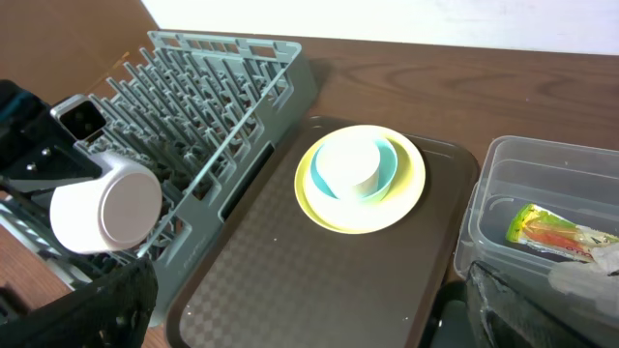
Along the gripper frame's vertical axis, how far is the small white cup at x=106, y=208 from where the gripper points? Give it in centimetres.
9.4 down
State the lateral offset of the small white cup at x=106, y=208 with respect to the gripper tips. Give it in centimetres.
20.5 left
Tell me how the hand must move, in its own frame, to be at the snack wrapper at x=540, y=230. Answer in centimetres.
25.0 right, 12.5 down, 20.9 forward
